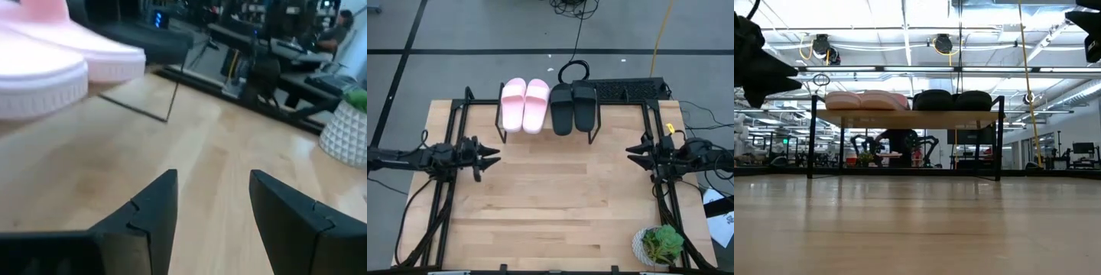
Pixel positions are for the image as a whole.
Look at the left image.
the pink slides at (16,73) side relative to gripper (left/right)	Left
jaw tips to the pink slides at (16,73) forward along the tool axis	0.03 m
